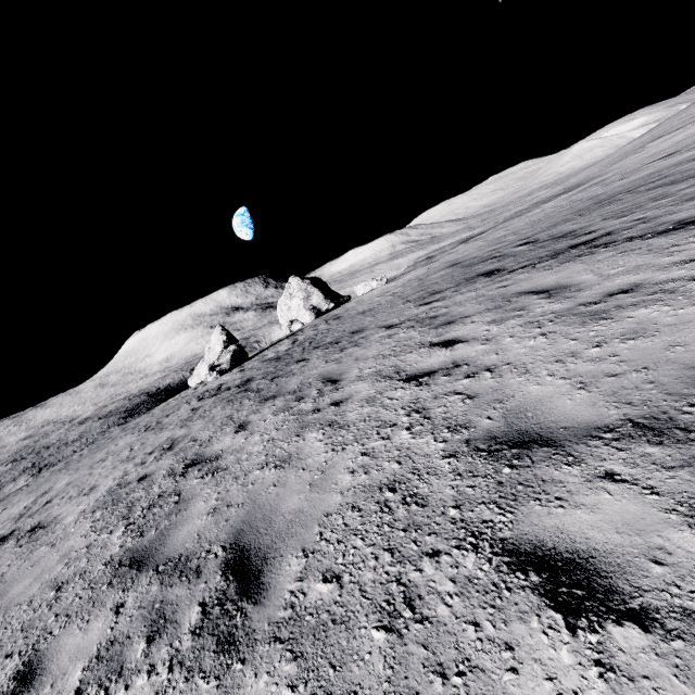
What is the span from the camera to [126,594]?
3.29 m

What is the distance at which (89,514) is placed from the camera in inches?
237

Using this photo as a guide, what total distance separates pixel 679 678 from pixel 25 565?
7438 millimetres

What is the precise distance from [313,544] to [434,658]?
1318 millimetres

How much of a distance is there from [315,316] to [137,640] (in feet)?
114

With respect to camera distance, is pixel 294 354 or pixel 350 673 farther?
pixel 294 354

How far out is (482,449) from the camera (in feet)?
9.53

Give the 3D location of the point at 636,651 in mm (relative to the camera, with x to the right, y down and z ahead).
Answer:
(1154, 1210, 1386)

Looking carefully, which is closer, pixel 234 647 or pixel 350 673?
pixel 350 673

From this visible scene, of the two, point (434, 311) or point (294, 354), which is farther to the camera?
point (294, 354)

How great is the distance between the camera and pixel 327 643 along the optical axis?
1.99m

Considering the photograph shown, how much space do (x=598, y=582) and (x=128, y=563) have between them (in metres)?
4.38

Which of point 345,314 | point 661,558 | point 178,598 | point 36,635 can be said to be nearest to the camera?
point 661,558

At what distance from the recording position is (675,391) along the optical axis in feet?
8.26

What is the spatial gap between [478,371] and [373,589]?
277 centimetres

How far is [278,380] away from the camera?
9.23 metres

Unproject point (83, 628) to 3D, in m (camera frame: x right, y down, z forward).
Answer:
(-2.36, 2.51, 3.11)

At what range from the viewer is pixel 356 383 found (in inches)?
231

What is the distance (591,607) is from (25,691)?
160 inches

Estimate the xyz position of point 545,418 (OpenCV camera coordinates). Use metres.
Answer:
(1.65, 0.59, 2.89)

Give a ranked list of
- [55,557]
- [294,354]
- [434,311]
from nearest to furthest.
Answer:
[55,557] → [434,311] → [294,354]

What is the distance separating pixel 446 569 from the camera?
2072 millimetres

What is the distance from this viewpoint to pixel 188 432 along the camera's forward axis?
8.32 meters
